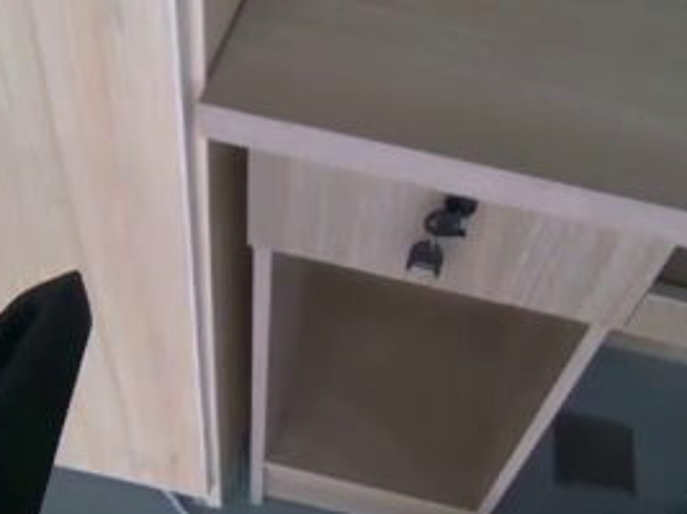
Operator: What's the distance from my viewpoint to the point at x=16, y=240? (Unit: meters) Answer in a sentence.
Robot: Along the camera's viewing axis, the point at x=16, y=240 is 0.676 m out.
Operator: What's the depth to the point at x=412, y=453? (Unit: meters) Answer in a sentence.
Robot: Measured from the camera, the point at x=412, y=453 is 1.027 m away.
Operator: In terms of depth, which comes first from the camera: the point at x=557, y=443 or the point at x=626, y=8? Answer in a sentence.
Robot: Of the two, the point at x=557, y=443 and the point at x=626, y=8, the one nearest the camera is the point at x=626, y=8.
